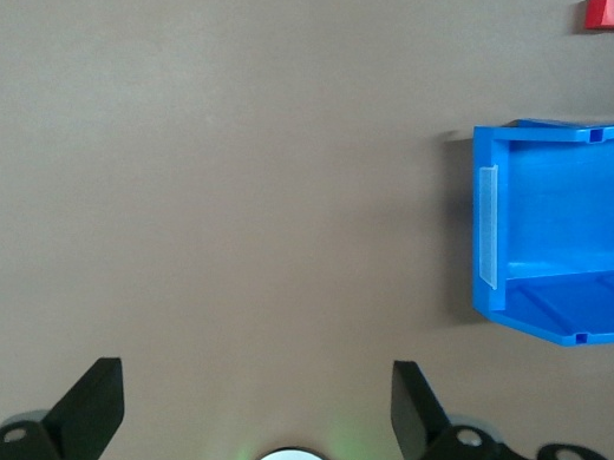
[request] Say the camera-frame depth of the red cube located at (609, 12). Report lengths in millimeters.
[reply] 525 mm.
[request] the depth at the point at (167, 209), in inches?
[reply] 23.9 in.
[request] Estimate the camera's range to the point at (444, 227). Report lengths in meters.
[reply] 0.623 m.
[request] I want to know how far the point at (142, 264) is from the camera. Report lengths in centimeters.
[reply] 62.9 cm.
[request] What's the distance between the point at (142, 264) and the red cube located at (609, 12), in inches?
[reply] 25.8 in.
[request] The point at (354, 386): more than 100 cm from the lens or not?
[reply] No.
